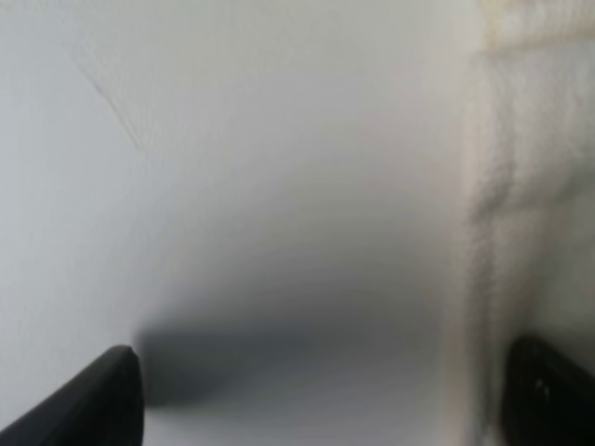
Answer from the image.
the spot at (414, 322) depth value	11.9 cm
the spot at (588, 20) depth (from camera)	10.2 cm
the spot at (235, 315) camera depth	12.1 cm
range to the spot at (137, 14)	10.5 cm
